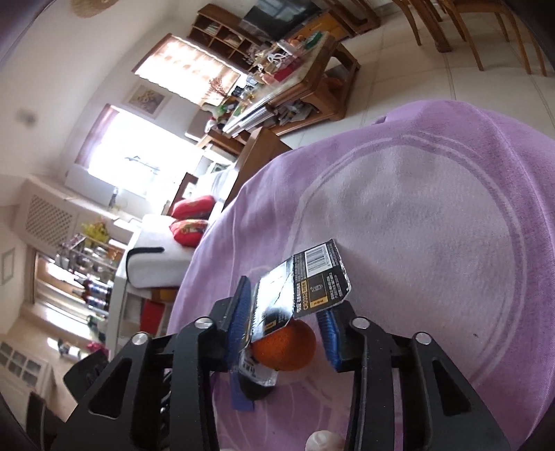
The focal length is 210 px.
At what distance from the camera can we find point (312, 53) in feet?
4.038

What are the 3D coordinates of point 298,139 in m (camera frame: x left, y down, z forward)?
(-0.182, -0.838, 1.813)

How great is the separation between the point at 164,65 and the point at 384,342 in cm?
438.9

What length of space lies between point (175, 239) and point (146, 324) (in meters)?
0.531

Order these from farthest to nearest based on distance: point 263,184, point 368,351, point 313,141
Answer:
point 313,141
point 263,184
point 368,351

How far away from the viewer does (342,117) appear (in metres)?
1.426

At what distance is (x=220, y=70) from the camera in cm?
311.2

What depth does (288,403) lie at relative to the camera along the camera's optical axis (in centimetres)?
13.0

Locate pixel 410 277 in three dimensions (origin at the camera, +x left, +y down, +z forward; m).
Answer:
(-0.075, 0.025, 0.105)

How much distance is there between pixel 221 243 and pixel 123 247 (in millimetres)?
1652

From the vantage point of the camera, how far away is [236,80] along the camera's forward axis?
129.90 inches

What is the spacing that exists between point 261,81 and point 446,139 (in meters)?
2.230

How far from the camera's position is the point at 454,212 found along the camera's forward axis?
0.292 feet

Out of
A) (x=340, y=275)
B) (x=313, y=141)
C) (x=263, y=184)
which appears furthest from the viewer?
(x=313, y=141)

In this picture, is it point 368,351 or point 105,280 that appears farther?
point 105,280

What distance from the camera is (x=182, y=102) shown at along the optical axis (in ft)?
9.528

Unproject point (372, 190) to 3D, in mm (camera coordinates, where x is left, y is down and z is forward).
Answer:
(-67, -30, 142)

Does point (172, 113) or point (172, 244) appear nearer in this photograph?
point (172, 244)

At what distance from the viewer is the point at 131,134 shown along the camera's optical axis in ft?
8.426

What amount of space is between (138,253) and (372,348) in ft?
3.298

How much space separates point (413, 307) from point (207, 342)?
105 millimetres

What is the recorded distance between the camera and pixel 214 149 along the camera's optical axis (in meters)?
2.851
